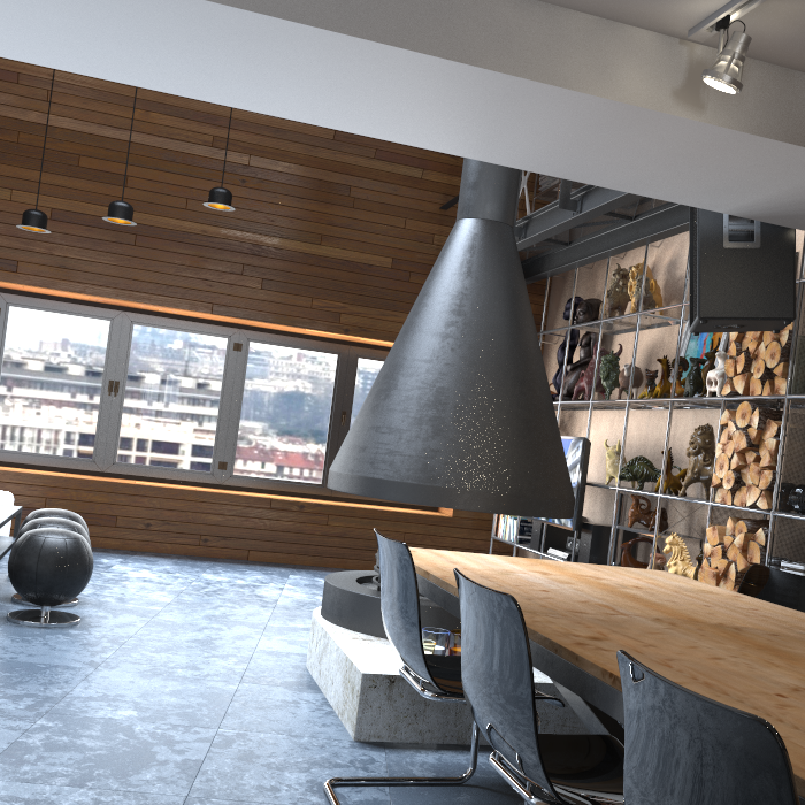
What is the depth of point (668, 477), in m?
6.152
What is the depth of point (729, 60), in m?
2.957
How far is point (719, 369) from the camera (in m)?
5.771
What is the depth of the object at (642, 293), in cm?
670.9
